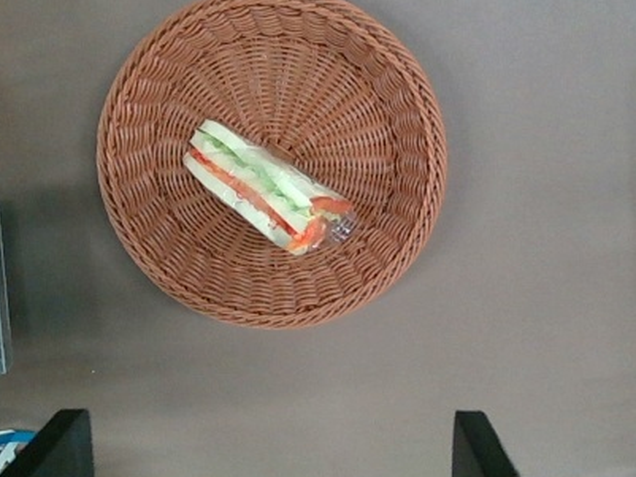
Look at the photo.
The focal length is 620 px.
Suppose a life-size photo of the sandwich is scaled to the real-world size of the round reddish-brown basket at pixel (145, 73). Does it get reduced? Answer: no
Which one is the better candidate to cover up the other by being placed over it, the sandwich or the round reddish-brown basket at pixel (145, 73)? Answer: the round reddish-brown basket
